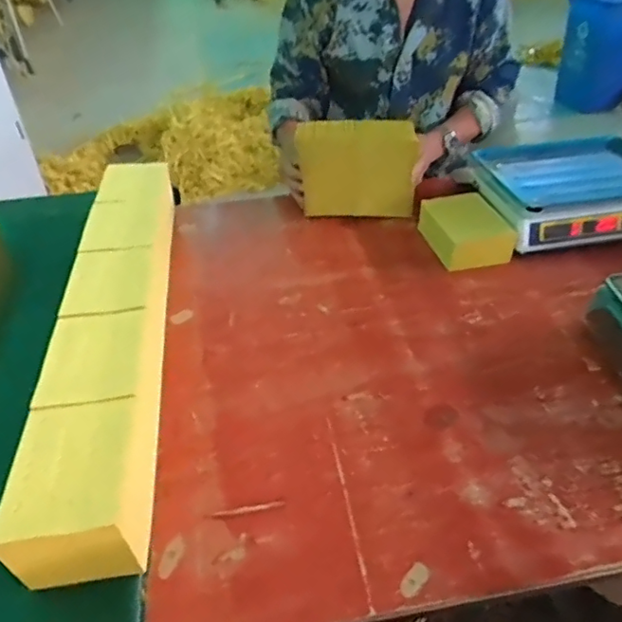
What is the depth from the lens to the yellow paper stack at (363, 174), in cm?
112.4
